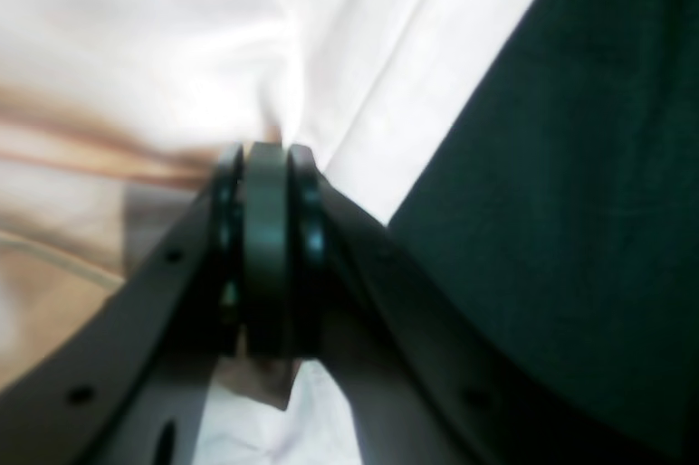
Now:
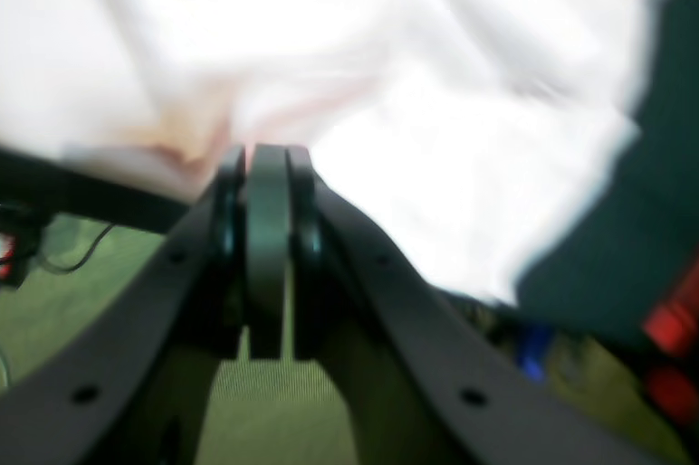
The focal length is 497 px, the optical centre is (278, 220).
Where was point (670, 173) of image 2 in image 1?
hidden
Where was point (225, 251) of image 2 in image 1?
on the gripper
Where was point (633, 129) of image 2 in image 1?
hidden
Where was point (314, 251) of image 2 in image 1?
on the gripper
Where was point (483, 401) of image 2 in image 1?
on the gripper
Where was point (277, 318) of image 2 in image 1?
on the gripper
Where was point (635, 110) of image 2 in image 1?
hidden
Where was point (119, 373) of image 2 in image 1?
on the gripper
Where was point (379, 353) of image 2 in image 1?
on the gripper
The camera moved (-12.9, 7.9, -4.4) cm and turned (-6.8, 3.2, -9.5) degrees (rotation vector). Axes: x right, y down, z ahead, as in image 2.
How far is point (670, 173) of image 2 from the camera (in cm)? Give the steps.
Match in image 1: hidden, so can't triangulate
Depth by eye ≈ 23.4 cm
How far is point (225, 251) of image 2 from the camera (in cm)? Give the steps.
Match in image 1: it moves with the camera, so can't triangulate
Depth by eye ≈ 9.3 cm
